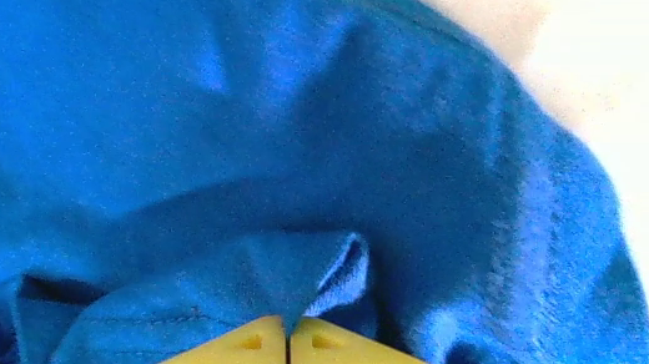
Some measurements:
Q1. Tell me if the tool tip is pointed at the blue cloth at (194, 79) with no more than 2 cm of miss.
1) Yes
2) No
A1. 2) No

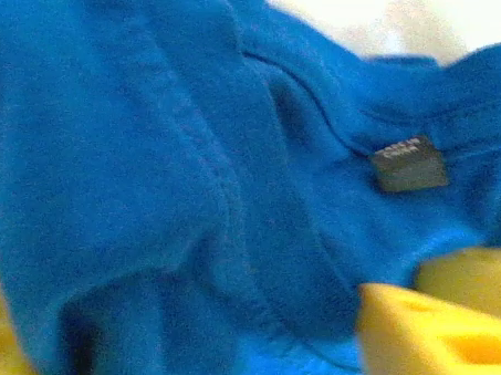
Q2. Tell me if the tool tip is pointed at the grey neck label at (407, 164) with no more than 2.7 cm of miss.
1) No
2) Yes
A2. 1) No

